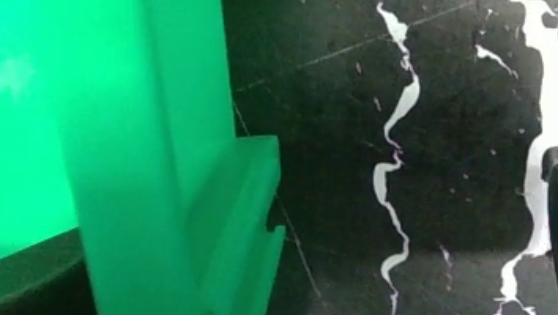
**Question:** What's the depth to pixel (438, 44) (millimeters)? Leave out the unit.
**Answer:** 145

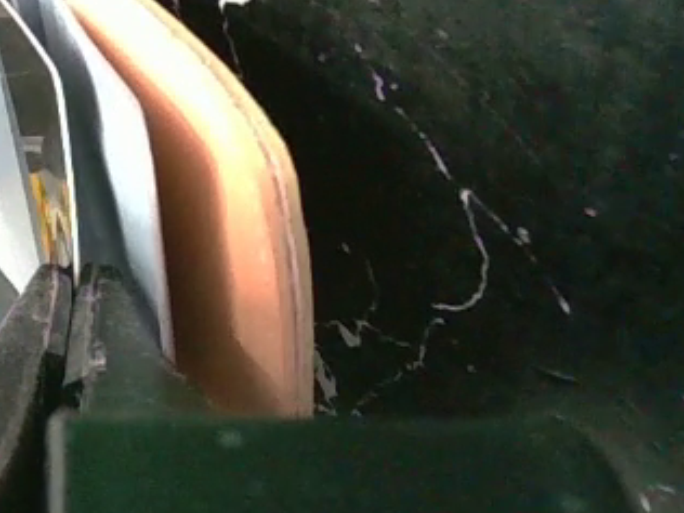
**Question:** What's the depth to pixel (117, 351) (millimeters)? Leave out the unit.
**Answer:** 100

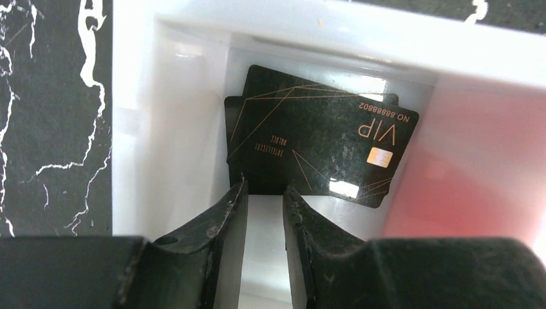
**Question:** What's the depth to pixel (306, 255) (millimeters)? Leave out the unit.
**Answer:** 73

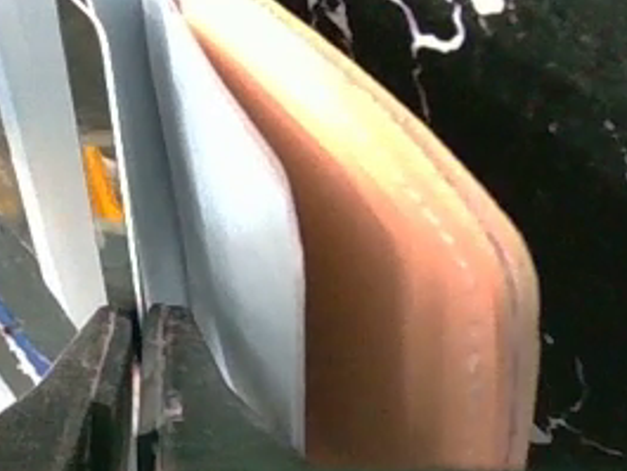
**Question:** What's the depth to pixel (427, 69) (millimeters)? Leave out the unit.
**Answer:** 105

